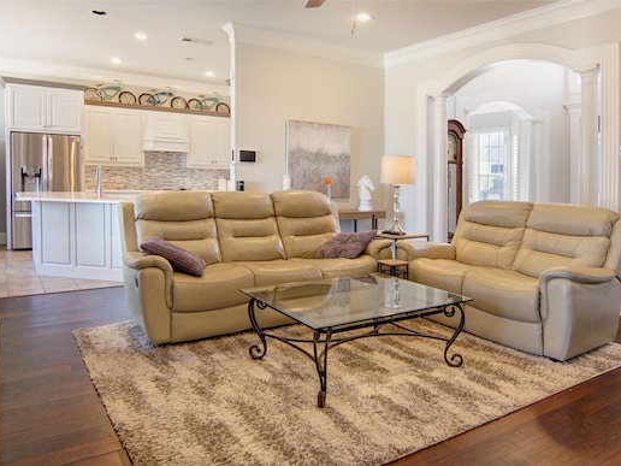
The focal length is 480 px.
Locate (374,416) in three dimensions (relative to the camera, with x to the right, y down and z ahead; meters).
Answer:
(0.30, 0.86, 2.25)

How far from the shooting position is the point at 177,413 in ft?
7.39

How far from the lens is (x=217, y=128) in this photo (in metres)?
8.71

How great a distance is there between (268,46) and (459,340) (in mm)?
3874

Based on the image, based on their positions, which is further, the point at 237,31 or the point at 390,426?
the point at 237,31

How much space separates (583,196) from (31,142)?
23.6ft

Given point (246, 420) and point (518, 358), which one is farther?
point (518, 358)

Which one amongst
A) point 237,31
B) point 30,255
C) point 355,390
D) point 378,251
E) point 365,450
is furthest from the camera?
point 30,255

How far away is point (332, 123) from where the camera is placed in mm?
6073

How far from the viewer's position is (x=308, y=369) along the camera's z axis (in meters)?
2.80

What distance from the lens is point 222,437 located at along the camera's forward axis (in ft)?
6.72

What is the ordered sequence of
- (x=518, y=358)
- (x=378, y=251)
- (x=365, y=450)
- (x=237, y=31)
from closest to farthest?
1. (x=365, y=450)
2. (x=518, y=358)
3. (x=378, y=251)
4. (x=237, y=31)

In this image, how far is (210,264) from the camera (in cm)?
375

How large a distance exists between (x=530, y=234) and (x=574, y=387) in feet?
4.70

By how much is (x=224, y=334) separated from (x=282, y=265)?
0.71m

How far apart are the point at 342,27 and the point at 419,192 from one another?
219 cm

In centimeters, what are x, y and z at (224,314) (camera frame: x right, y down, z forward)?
(-60, 57, 332)

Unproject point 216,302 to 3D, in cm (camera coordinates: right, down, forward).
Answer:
(-65, 48, 325)

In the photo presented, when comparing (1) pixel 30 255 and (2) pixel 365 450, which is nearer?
(2) pixel 365 450

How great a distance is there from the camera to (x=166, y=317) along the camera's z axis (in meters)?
3.13

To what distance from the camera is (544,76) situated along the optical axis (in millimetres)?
7635

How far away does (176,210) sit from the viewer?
3831 millimetres

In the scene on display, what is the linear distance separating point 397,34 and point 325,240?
2732 millimetres
